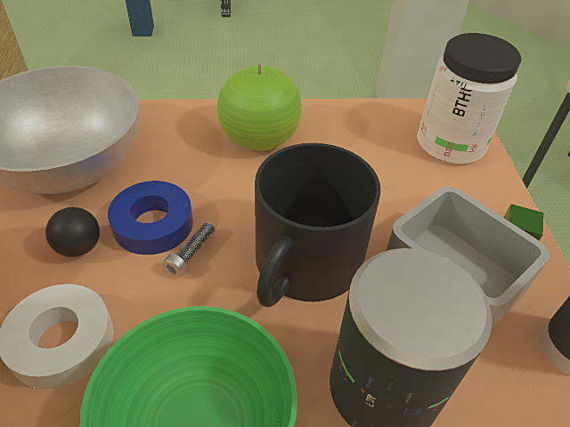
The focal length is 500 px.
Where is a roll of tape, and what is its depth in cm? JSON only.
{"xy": [151, 233], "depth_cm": 40.2}
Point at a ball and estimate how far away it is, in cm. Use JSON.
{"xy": [72, 231], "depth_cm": 38.1}
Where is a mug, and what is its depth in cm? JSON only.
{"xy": [313, 201], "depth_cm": 42.8}
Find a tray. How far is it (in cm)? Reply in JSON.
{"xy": [474, 245], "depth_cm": 42.3}
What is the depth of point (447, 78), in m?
0.445
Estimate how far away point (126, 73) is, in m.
2.185
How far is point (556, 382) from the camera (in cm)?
34.9
